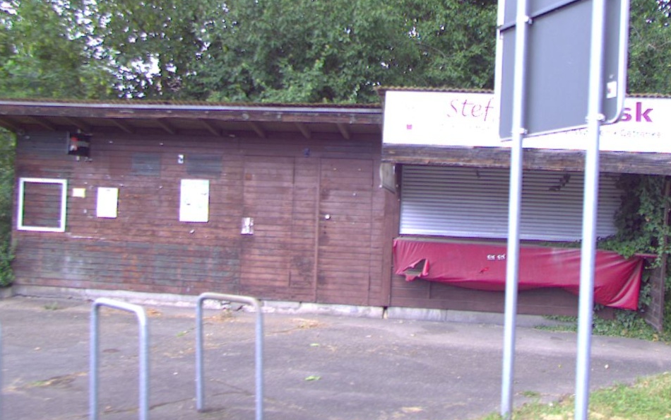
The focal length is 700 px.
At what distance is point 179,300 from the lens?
10.5 meters

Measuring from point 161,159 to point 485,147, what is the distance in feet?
16.3

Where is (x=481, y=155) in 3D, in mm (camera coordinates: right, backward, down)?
(1704, -8135, -605)

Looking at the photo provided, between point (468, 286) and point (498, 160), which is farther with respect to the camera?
point (468, 286)

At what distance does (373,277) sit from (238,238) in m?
2.06

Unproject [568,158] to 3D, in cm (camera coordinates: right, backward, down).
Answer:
(267, -793, -57)

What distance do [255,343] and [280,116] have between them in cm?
314

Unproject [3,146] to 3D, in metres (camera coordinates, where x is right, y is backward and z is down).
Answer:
(-5.67, -12.28, -1.03)

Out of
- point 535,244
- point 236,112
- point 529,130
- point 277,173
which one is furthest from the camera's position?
point 277,173

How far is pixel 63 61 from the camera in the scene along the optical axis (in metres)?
12.5

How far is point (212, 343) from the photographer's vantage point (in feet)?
25.5

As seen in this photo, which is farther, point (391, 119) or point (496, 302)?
point (496, 302)

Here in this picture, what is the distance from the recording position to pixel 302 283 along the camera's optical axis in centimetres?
1014

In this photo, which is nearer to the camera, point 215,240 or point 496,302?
point 496,302

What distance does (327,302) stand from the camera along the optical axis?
10121 millimetres

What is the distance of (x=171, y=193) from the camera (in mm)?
10532

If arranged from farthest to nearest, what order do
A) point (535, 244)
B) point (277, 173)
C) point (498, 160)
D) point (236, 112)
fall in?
point (277, 173), point (236, 112), point (535, 244), point (498, 160)

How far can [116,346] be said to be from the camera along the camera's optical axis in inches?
296

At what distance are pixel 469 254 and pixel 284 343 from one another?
2.78 meters

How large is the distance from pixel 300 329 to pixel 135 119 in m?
4.01

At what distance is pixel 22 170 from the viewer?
36.2 ft

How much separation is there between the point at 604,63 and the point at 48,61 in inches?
461

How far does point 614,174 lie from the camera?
373 inches
